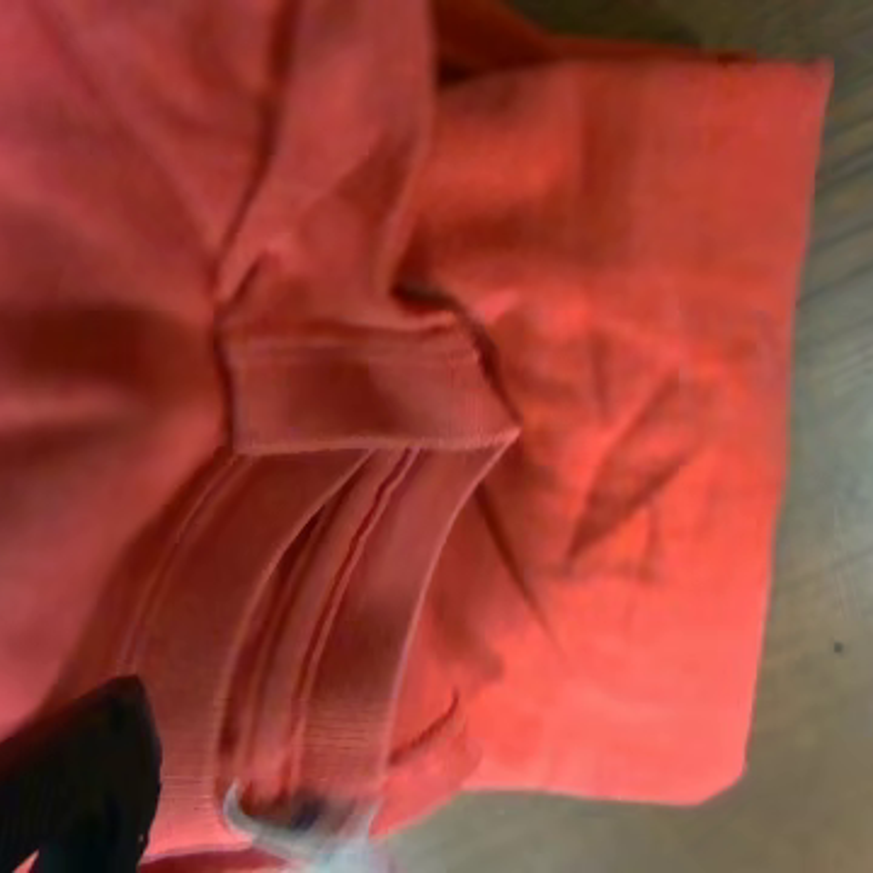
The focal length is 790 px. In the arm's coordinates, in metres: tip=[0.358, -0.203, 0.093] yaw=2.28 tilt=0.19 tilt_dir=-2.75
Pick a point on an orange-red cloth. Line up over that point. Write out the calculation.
Orange-red cloth: pixel (267, 340)
Spot straight below the gripper: (500, 493)
Offset right in the picture ≈ -0.047 m
Offset up in the picture ≈ 0.033 m
Picture right, in the arm's axes = (cos(yaw), sin(yaw)) = (cos(2.28), sin(2.28)) = (-0.651, 0.759)
Picture up, in the arm's axes = (-sin(yaw), cos(yaw)) = (-0.759, -0.651)
Move = offset right × picture right + offset up × picture up = -0.047 × (-0.651, 0.759) + 0.033 × (-0.759, -0.651) = (0.006, -0.057) m
Target = tip + move = (0.358, -0.203) + (0.006, -0.057) = (0.364, -0.260) m
Length of the move = √(0.006² + (-0.057)²) = 0.057 m
Lined up before moving (within 0.02 m)? 0.057 ≥ 0.02, so no
